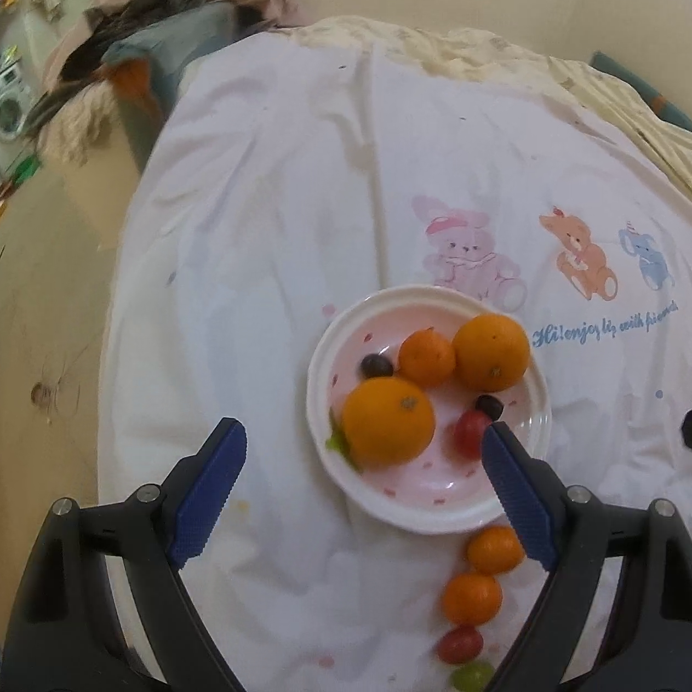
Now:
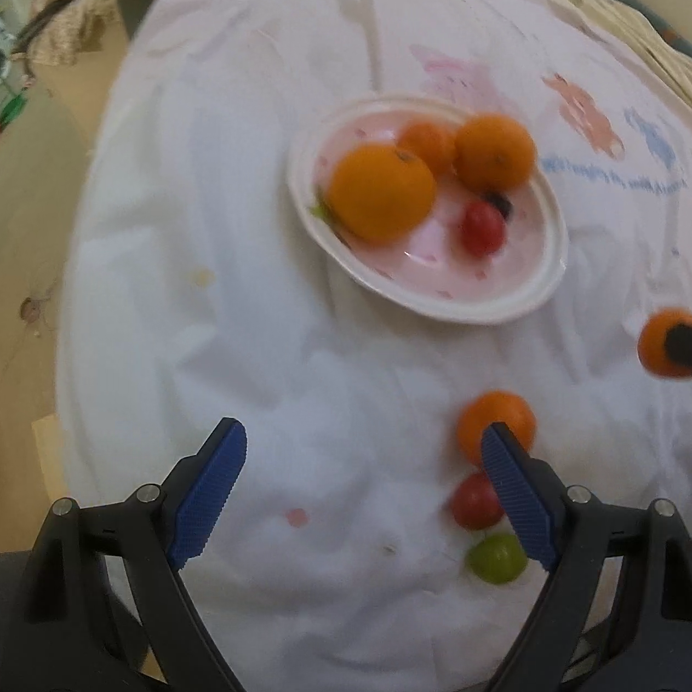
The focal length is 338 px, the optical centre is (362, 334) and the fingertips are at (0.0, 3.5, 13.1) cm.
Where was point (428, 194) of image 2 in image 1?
[428, 430]
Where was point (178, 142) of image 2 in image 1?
[199, 361]
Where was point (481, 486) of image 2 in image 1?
[461, 637]
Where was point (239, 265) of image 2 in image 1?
[269, 492]
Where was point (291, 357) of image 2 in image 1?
[317, 566]
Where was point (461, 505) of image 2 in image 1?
[444, 650]
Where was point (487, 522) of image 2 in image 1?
[464, 659]
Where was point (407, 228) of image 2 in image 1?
[409, 459]
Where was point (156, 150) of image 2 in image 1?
[179, 366]
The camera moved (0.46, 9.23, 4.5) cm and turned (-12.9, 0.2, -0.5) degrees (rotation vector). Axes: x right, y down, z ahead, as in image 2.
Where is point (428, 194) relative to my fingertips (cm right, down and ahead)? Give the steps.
In image 1: (428, 430)
Lens distortion: too large to triangulate
Depth by eye ~ 17.2 cm
Right of the camera ~ 3.6 cm
Down from the camera ~ -7.7 cm
From the fingertips = (right, down, depth) - fingertips = (3.6, -7.7, 17.2) - (0.0, 3.5, 13.1) = (3.6, -11.2, 4.1) cm
Would the fingertips close on that exact spot? no
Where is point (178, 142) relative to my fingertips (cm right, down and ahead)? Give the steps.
In image 1: (199, 361)
Lens distortion: too large to triangulate
Depth by eye ~ 17.1 cm
Right of the camera ~ -12.1 cm
Down from the camera ~ -12.5 cm
From the fingertips = (right, down, depth) - fingertips = (-12.1, -12.5, 17.1) - (0.0, 3.5, 13.1) = (-12.1, -16.0, 4.0) cm
Would the fingertips close on that exact spot? no
